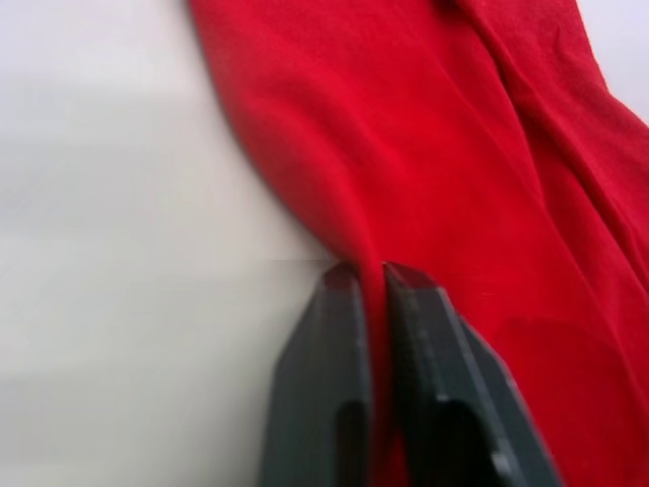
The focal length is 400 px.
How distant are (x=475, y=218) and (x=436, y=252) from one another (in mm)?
20

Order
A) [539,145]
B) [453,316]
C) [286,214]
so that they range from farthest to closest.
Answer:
[539,145], [286,214], [453,316]

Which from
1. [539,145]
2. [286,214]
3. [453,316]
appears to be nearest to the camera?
[453,316]

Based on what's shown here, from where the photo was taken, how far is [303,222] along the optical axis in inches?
3.78

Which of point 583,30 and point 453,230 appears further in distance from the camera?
point 583,30

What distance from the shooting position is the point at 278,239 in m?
0.094

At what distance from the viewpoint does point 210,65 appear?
0.107 metres

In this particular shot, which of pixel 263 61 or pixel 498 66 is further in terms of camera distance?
pixel 498 66

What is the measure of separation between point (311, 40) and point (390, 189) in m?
0.053

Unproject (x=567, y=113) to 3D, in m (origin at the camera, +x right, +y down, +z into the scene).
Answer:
(0.093, -0.050, 0.152)

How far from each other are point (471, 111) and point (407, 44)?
0.106ft

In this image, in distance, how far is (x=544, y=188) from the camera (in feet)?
0.440

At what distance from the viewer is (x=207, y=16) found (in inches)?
4.33

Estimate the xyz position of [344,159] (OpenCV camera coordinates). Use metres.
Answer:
(0.005, -0.021, 0.100)

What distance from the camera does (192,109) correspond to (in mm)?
106

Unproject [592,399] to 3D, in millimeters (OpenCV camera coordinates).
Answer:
(66, 38, 97)

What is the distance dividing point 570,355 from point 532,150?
0.244 ft

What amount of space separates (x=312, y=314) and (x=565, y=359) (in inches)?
2.90

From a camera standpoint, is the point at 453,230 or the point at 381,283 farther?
the point at 453,230

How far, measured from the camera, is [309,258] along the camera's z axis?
0.308ft

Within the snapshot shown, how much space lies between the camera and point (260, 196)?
0.097 meters

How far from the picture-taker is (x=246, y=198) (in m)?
0.097

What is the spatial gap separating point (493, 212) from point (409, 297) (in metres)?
0.062
